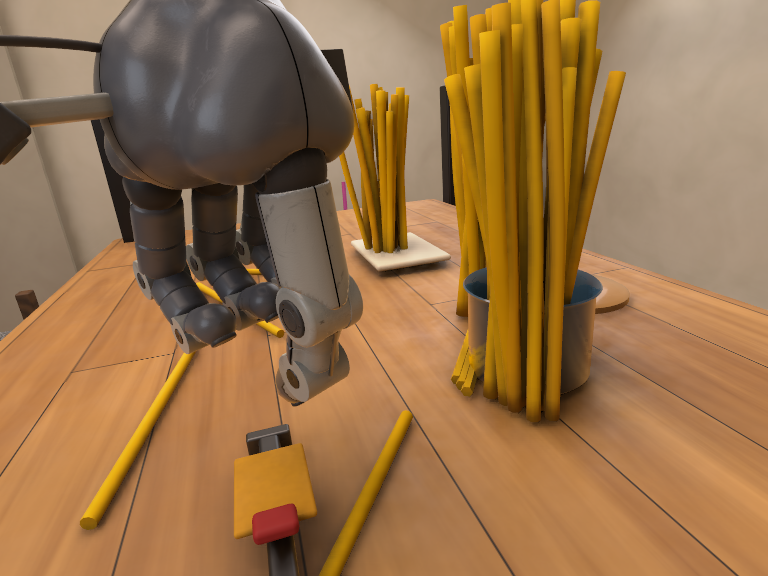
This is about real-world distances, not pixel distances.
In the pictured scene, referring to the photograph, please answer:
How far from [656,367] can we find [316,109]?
0.378 metres

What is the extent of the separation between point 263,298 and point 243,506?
11.1 cm

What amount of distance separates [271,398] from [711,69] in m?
2.549

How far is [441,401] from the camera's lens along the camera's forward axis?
38.1 cm

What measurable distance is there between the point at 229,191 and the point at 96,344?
41.0 cm

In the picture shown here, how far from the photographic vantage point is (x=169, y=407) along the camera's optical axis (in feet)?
1.323

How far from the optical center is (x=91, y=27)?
2.339 meters

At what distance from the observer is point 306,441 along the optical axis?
1.134 ft

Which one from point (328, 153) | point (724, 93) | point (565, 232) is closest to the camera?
point (328, 153)

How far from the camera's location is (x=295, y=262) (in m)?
0.186

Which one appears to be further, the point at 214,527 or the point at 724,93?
the point at 724,93

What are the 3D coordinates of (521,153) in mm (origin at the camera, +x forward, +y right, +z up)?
(301, 89, 87)

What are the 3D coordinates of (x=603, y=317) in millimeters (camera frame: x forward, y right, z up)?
(508, 241, -32)

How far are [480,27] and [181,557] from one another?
1.248ft

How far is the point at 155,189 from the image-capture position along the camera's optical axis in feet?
0.694

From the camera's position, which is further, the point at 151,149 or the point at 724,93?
the point at 724,93

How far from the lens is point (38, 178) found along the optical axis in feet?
7.685

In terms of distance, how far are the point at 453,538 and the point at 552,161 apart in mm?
232

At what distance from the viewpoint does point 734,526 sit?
25.1 centimetres

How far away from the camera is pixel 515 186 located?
0.958 feet

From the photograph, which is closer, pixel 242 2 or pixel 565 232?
pixel 242 2

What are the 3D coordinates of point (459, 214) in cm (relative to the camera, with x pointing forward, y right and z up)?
(52.8, 8.6, 8.4)

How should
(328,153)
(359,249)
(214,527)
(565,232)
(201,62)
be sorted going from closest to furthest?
(201,62) → (328,153) → (214,527) → (565,232) → (359,249)
